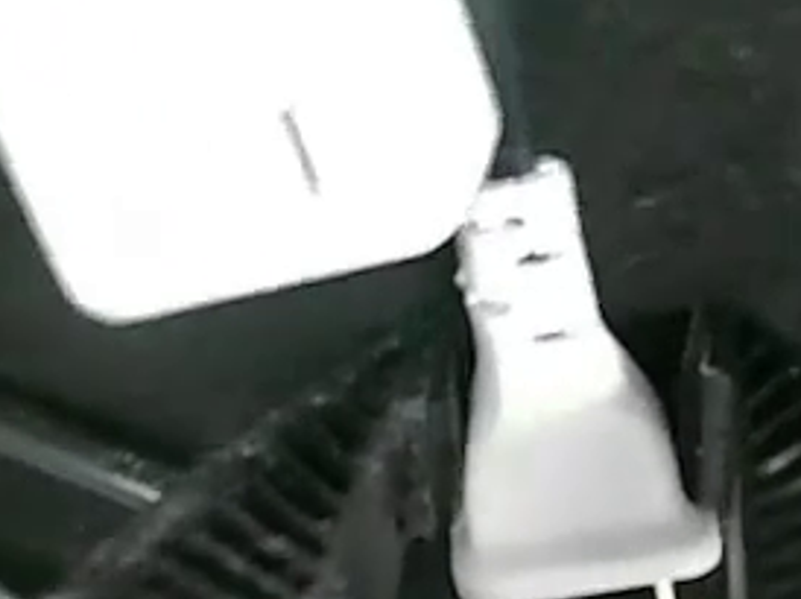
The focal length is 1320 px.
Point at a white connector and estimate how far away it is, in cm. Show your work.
Location: (577, 506)
Edges: (463, 481), (657, 400)
Span in pixels = sqrt((657 - 463)^2 + (481 - 400)^2) = 210 px
Physical span: about 1.9 cm
Depth = focal length * physical span / span in pixels = 1320 * 1.9 / 210 = 11.9 cm
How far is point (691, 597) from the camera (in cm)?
13.9
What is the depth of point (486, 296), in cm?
11.7
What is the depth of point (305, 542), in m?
0.098
